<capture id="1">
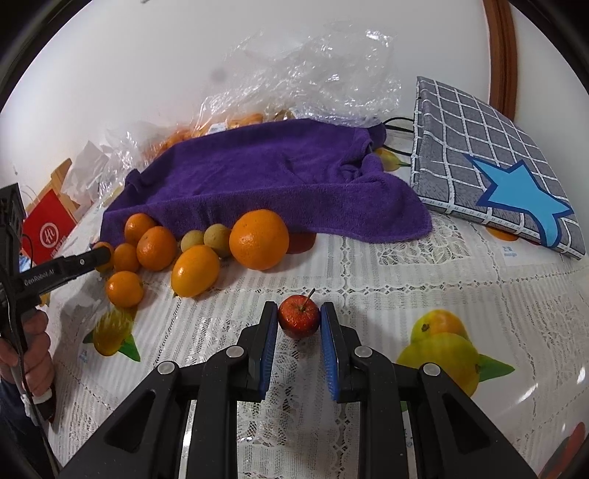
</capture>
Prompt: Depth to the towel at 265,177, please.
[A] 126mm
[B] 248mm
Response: B

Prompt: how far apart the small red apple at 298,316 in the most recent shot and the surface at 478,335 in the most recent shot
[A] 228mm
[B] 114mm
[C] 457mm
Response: B

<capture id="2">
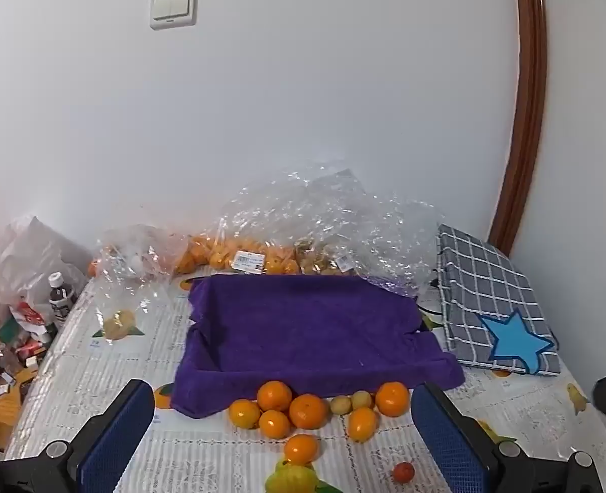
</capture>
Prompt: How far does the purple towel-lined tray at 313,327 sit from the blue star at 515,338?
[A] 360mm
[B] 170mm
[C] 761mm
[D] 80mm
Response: A

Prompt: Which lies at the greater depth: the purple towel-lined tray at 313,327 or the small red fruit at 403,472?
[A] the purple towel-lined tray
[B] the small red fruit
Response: A

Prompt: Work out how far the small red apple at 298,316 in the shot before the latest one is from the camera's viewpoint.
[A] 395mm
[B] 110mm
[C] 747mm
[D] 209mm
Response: B

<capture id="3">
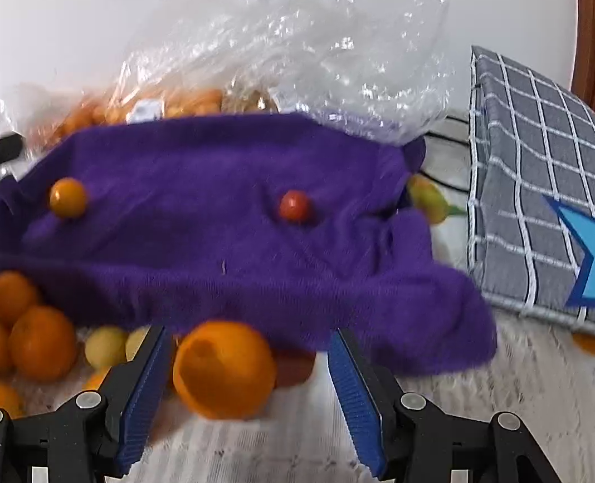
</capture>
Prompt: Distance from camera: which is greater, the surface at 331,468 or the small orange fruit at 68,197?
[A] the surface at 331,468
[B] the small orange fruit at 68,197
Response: B

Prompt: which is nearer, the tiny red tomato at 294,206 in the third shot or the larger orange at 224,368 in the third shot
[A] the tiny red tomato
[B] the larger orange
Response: B

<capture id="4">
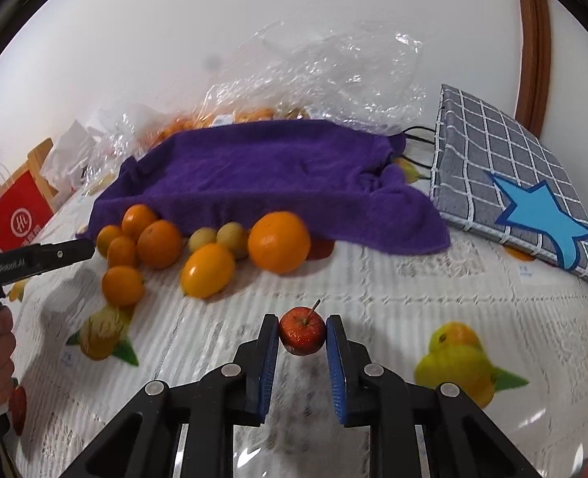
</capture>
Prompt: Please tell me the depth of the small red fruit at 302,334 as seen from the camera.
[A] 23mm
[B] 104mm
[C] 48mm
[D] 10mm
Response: B

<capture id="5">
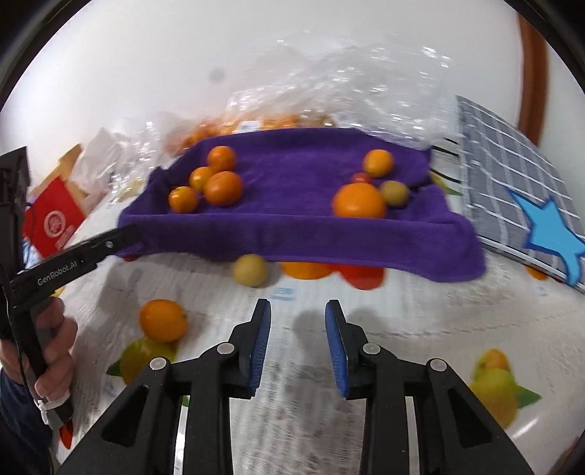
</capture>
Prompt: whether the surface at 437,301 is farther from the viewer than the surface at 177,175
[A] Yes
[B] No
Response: B

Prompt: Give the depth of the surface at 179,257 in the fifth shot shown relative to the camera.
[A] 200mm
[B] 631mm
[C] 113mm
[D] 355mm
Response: A

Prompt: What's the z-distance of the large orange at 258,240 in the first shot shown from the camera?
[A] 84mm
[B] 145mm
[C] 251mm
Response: B

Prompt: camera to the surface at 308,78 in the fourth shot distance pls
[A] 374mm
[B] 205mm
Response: A

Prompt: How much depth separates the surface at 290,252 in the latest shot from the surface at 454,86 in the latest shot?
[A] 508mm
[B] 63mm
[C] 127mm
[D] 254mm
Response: C

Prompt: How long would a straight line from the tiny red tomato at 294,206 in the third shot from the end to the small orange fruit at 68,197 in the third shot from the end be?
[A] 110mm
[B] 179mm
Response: B

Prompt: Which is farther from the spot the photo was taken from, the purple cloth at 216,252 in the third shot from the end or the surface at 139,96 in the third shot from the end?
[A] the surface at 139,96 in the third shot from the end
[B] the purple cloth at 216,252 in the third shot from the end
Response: A

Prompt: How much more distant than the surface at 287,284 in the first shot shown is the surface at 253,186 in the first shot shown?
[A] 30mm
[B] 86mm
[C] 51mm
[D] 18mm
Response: B

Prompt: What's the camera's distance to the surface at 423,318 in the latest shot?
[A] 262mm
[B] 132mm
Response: B

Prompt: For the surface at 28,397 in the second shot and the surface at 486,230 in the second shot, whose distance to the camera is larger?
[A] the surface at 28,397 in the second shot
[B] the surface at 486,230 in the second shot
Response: B

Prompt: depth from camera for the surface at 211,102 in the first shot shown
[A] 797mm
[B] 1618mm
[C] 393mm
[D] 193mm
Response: C

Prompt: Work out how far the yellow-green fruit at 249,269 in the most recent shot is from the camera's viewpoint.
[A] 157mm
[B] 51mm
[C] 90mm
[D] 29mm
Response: A

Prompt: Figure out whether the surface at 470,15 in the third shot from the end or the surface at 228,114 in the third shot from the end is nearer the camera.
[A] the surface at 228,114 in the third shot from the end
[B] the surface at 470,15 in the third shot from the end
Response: A

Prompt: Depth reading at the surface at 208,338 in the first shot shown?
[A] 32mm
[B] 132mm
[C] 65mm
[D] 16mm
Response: B

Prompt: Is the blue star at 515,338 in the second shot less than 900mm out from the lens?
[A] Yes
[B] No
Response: A

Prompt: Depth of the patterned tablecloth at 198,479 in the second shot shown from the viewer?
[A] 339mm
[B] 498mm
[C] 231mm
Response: C

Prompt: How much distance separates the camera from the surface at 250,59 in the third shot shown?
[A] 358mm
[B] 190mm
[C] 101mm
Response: A

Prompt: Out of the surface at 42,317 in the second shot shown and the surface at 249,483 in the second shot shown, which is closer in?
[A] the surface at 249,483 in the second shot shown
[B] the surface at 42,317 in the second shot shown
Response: A

